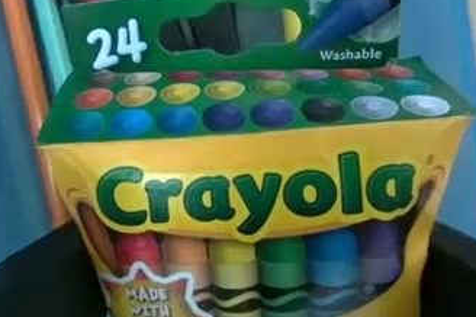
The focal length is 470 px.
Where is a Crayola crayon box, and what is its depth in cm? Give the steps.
Position in the image: (251, 165)
Opposite edges: (57, 186), (444, 186)
Span in pixels = 444 - 57 = 387 px
Real span: about 6.0 cm
Distance from the camera = focal length * real span / span in pixels = 470 * 6.0 / 387 = 7.3 cm
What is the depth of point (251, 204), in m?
0.070
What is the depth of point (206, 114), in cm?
7.5
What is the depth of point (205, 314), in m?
0.075
